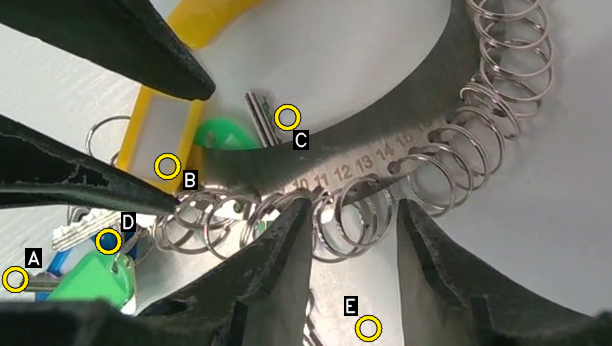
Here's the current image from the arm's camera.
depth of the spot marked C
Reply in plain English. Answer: Close to 6.9 inches.
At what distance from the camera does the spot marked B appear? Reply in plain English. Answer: Roughly 7.0 inches from the viewpoint.
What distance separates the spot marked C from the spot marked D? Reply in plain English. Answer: I get 3.2 inches.
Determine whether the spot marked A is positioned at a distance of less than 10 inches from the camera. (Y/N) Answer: Y
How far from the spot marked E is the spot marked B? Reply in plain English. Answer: Roughly 3.5 inches.
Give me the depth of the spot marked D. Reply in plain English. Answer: Roughly 7.5 inches.
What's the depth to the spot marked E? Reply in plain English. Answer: It's 6.7 inches away.
